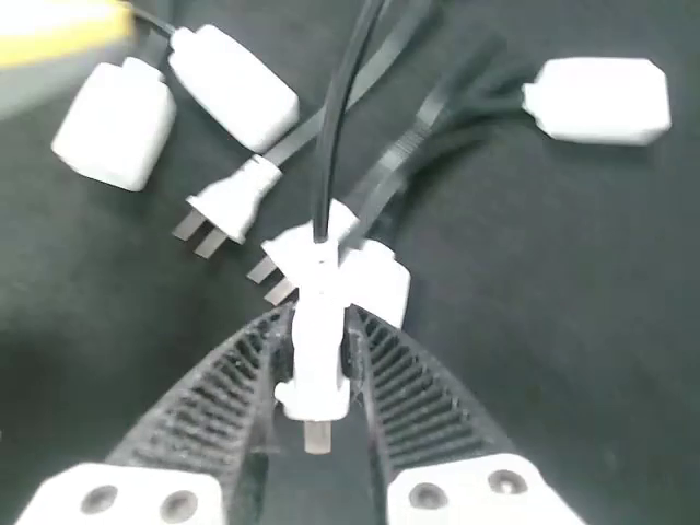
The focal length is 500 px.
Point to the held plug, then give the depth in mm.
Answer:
[315,365], 119 mm

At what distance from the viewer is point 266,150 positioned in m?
0.234

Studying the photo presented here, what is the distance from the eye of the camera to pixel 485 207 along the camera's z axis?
0.230 m

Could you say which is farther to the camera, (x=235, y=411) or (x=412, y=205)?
(x=412, y=205)

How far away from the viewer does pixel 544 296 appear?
222 millimetres

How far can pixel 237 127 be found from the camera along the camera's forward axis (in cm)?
21.4

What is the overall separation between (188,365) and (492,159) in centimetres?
16.6

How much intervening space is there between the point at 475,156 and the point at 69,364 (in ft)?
0.661

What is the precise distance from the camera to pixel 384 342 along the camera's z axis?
0.111 metres

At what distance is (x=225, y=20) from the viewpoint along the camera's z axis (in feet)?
0.807

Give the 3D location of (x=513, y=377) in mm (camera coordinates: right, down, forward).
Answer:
(73, 53, 214)

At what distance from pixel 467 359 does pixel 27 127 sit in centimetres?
22.6

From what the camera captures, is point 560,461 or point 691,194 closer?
point 560,461

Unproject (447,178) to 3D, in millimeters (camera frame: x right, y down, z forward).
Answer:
(49, -36, 232)

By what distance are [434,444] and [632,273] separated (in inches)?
7.22

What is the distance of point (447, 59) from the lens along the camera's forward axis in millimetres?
245

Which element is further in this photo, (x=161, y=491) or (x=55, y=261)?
(x=55, y=261)

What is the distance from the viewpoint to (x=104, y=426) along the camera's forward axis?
0.204 m

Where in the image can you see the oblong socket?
[601, 98]
